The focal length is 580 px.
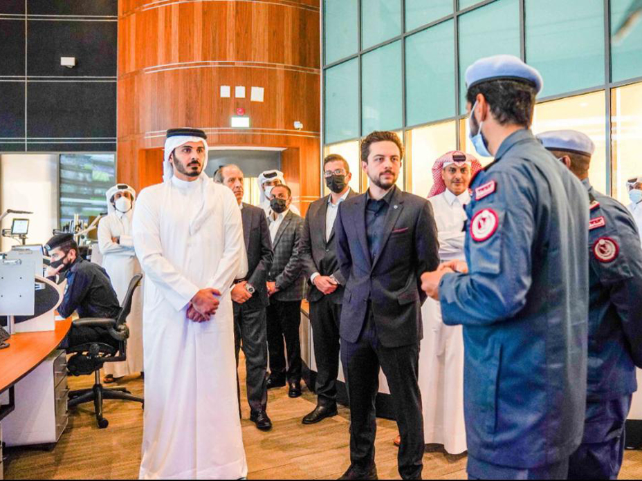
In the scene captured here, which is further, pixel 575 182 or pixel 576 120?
pixel 576 120

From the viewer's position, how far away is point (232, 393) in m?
2.89

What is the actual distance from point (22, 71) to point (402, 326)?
1014 cm

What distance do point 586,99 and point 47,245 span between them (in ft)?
26.1

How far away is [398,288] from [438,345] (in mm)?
842

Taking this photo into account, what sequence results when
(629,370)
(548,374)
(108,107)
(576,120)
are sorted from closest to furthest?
(548,374)
(629,370)
(576,120)
(108,107)

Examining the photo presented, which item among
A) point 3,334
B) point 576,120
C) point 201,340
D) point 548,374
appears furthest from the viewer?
point 576,120

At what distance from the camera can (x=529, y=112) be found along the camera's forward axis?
1470 mm

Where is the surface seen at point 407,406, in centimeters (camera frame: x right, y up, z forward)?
(39, -76, 264)

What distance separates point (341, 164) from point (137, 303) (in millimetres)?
2567

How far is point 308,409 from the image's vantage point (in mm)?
4111

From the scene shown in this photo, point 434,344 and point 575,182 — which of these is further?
point 434,344

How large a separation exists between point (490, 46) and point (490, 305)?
571 centimetres

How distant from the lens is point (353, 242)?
273cm

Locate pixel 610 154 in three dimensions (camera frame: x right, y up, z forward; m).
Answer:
(2.57, 0.76, 5.07)

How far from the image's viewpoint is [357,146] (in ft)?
29.4

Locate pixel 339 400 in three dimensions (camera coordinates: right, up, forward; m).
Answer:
(0.14, -1.19, 4.29)

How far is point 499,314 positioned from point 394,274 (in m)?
1.33

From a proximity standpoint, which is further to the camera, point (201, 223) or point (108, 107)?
point (108, 107)

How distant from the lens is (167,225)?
9.28 feet

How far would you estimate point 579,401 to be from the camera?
141cm

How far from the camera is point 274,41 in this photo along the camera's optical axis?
377 inches

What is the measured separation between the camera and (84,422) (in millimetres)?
3946
